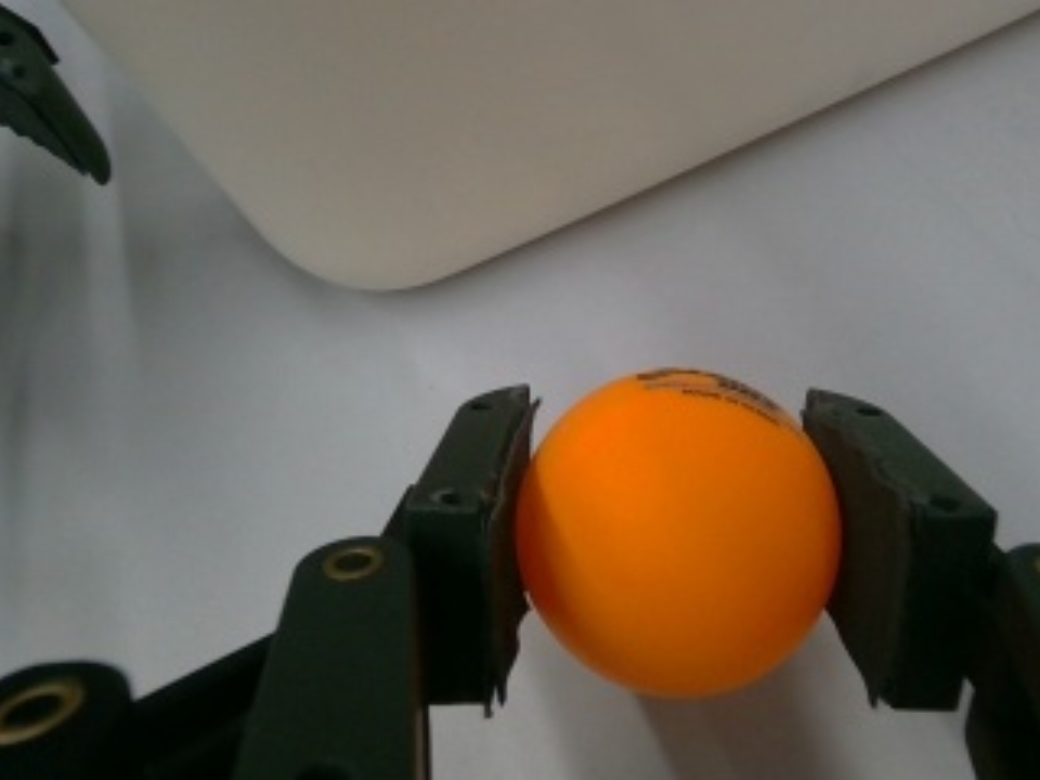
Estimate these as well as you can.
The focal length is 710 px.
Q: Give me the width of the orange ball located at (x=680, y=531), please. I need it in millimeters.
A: roughly 33 mm
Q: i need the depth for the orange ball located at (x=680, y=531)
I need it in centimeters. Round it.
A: It's about 6 cm away.
